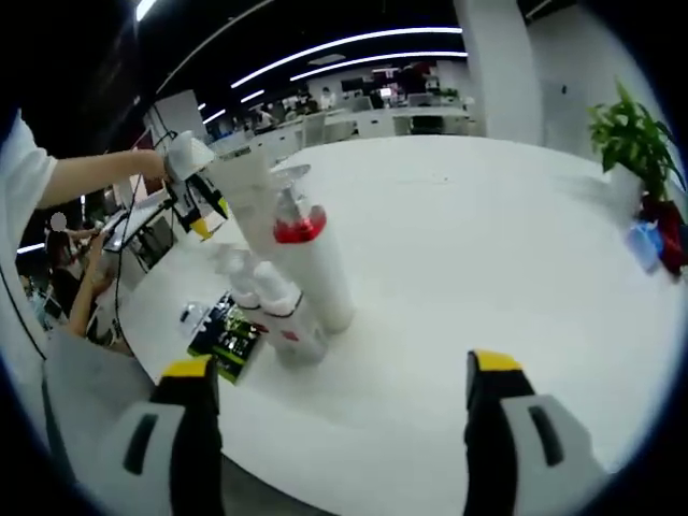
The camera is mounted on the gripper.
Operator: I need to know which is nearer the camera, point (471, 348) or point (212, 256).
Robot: Point (471, 348)
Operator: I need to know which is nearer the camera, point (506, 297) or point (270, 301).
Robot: Point (270, 301)
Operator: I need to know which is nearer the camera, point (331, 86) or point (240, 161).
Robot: Point (240, 161)
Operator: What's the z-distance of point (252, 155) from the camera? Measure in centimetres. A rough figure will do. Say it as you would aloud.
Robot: Fifteen centimetres
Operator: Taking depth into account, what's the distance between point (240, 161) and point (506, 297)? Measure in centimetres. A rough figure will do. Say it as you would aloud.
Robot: Thirty centimetres
